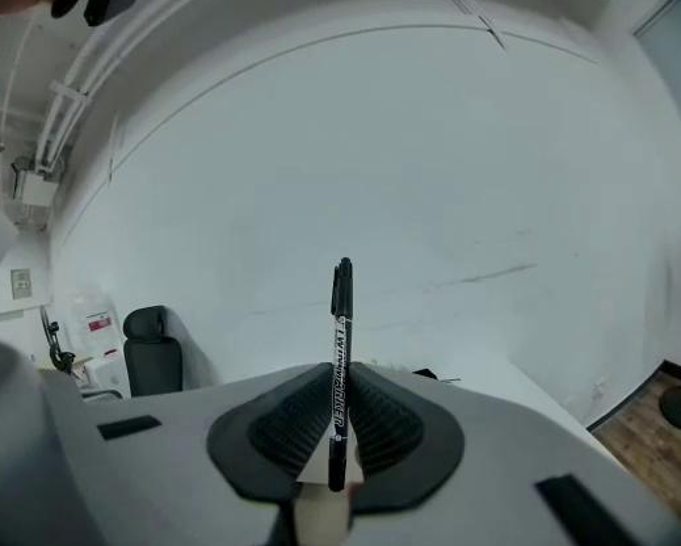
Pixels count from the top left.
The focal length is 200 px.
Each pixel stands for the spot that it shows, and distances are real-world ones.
Judging from the image, how far is pixel (520, 209) from pixel (390, 303)?
=> about 55.6 centimeters
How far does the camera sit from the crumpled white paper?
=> not found
Figure out whether pixel (314, 214) or the pen is nearer the camera.
=> the pen
Is pixel (176, 309) out past 200 centimeters from the camera? True or false?
=> false
